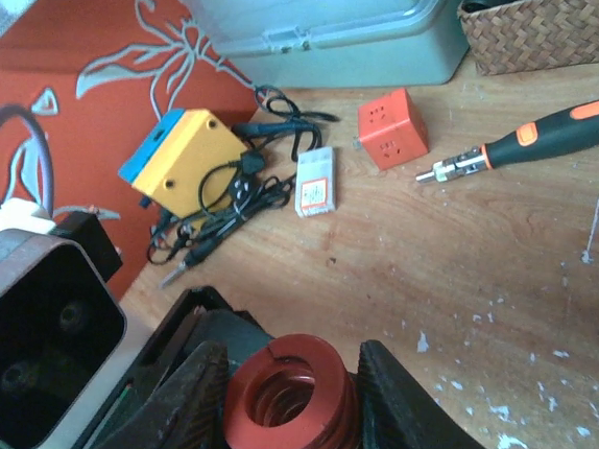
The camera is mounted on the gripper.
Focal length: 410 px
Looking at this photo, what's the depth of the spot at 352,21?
0.469 m
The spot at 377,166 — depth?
0.493 m
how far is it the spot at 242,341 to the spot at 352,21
0.442 m
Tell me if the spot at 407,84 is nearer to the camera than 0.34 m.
no
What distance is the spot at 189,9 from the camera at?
0.662 m
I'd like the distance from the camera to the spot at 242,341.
0.133 m
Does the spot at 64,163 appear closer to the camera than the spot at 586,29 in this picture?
no
